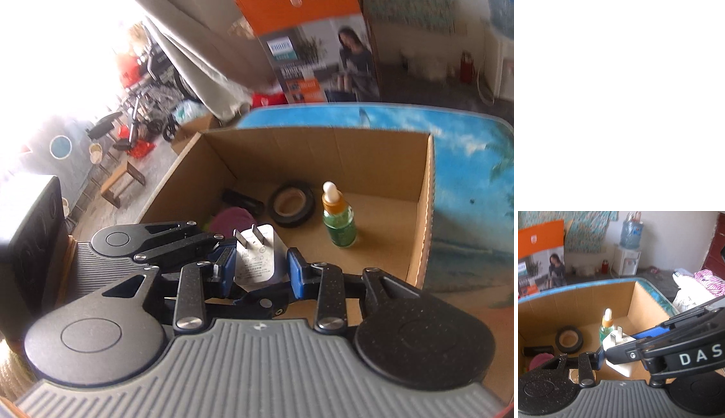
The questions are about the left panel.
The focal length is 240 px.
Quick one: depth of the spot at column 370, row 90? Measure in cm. Looking through the camera, the spot at column 370, row 90 is about 89.1cm away.
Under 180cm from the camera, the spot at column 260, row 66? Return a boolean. True
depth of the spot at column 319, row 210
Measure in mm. Measured from the camera, the spot at column 319, row 210 is 338mm away.
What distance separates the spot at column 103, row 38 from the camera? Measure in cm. From the lens, the spot at column 103, row 38 is about 156.1cm away.
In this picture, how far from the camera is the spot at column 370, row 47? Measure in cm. Looking through the camera, the spot at column 370, row 47 is about 72.3cm away.
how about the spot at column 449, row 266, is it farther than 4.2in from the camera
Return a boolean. True
